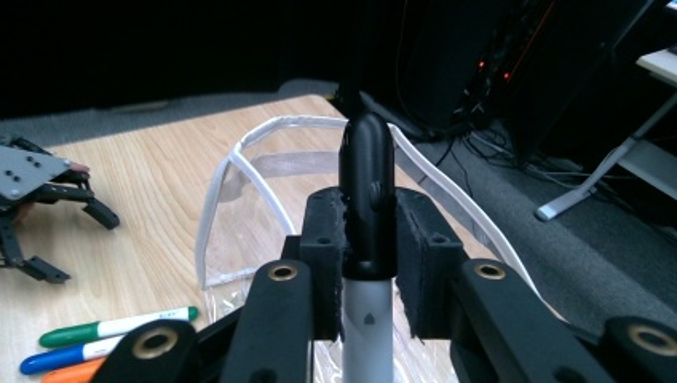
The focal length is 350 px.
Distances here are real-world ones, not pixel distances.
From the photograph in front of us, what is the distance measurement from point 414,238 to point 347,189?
0.034 metres

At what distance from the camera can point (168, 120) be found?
4.946 ft

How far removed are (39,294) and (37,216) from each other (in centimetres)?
11.1

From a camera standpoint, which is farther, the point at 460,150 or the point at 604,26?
the point at 460,150

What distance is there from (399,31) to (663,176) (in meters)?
1.314

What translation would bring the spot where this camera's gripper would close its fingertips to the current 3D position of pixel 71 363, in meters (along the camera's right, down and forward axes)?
(-0.248, 0.147, 0.196)

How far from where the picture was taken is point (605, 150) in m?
1.777

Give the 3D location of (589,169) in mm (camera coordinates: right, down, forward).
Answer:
(1360, -117, 1860)

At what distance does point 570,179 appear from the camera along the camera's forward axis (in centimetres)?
184.6

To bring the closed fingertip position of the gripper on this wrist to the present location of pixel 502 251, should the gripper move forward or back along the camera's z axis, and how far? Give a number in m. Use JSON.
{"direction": "forward", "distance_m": 0.129}

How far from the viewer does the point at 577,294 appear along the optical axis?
1325 mm

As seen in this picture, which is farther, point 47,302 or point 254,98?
point 254,98

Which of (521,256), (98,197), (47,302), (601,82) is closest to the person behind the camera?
(47,302)

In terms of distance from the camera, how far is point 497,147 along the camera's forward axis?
1.912 metres

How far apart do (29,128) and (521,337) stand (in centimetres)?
176.7

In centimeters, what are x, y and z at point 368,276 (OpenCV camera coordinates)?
(0.8, 2.4, 9.6)

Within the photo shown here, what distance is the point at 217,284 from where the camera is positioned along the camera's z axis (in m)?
0.399

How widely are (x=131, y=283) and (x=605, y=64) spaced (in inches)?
77.07

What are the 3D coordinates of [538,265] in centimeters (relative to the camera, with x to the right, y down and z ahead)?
(81.0, 29.9, 139.1)

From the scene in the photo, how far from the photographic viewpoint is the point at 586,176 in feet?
6.067

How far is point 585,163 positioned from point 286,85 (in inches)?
66.06

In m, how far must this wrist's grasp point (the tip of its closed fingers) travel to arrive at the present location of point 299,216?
0.389

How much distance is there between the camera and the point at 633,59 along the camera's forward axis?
152.0cm

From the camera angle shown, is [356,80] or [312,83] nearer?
[356,80]

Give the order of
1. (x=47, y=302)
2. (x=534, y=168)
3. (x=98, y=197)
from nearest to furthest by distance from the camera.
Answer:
1. (x=47, y=302)
2. (x=98, y=197)
3. (x=534, y=168)

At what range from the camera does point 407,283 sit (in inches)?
3.34

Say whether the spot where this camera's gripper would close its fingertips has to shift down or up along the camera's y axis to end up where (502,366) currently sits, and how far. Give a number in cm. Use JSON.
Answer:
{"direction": "down", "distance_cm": 2.0}
